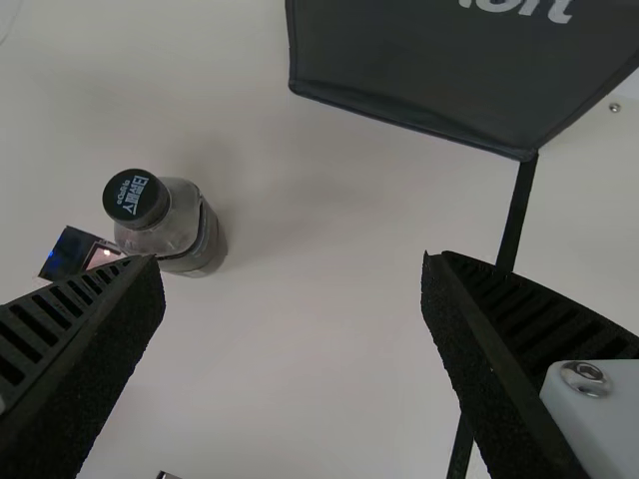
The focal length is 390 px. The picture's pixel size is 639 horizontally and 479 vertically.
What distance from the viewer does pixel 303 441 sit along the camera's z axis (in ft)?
1.22

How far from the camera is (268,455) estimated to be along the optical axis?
1.208 feet

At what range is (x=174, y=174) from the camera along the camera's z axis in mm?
439

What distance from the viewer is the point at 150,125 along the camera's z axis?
1.488 ft

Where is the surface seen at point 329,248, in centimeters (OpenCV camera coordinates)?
(1.0, 1.0, 42.1)

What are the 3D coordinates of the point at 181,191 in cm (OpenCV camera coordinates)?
(-10.5, -3.6, 29.5)

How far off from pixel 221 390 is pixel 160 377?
0.203 ft

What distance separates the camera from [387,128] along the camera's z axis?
1.509 feet

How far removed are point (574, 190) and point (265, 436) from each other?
430 mm

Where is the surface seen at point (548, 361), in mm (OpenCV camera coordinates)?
(43, 23, 73)

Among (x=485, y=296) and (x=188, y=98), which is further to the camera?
(x=188, y=98)

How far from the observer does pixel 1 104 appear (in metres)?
0.46

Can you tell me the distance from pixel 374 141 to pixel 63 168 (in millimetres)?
355

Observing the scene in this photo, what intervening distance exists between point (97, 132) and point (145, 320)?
43.0 centimetres

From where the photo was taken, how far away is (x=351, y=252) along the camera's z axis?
1.380 feet

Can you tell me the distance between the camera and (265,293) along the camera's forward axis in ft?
1.33

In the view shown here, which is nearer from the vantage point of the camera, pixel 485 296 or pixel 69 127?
pixel 485 296

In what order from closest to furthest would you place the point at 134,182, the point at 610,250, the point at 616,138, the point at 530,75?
1. the point at 134,182
2. the point at 530,75
3. the point at 610,250
4. the point at 616,138

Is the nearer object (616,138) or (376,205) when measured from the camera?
(376,205)

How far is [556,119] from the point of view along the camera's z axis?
14.98 inches

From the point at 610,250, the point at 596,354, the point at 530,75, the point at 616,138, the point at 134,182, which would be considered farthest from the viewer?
the point at 616,138

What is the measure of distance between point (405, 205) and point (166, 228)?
0.26 metres

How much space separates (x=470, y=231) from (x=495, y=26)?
208 millimetres
